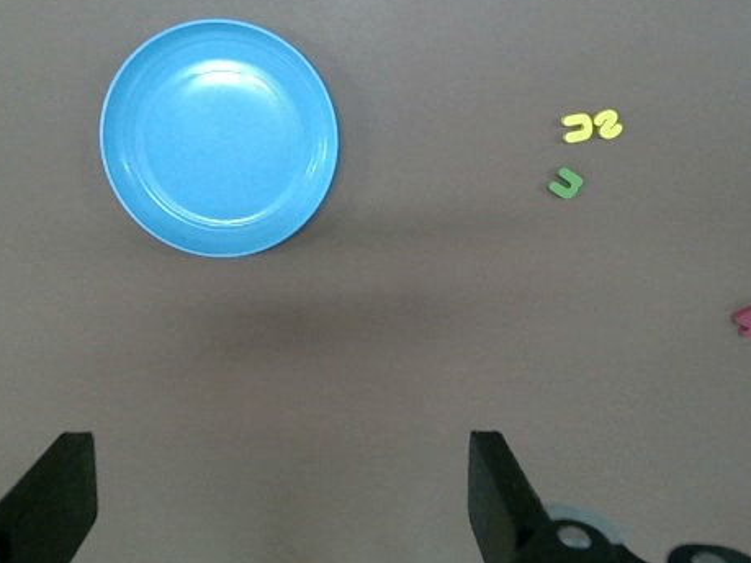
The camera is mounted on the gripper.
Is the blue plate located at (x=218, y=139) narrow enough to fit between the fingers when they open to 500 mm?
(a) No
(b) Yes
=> b
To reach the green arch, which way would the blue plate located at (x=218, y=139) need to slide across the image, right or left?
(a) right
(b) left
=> a
